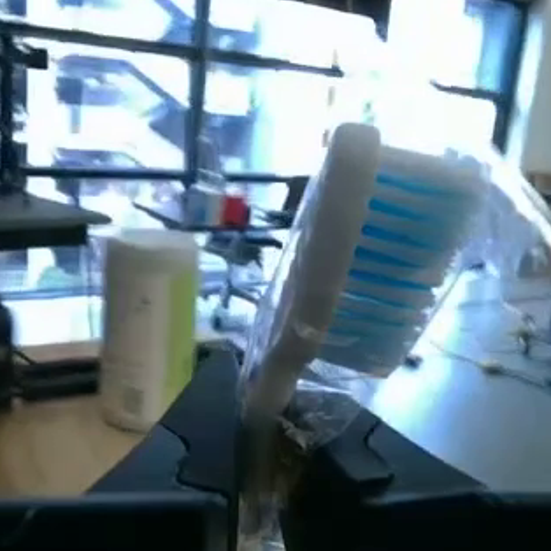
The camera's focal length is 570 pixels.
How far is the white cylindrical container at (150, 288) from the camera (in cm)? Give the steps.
Physical size ≈ 9.7 cm
Edge pixels: (103, 328), (193, 332)
Apparent size = √((193 - 103)² + (332 - 328)²) = 90 px
Depth = focal length · physical size / apparent size = 570 · 9.7 / 90 = 61.4 cm
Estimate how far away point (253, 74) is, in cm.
402.2
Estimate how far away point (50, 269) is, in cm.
335.3
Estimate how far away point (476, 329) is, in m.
3.662
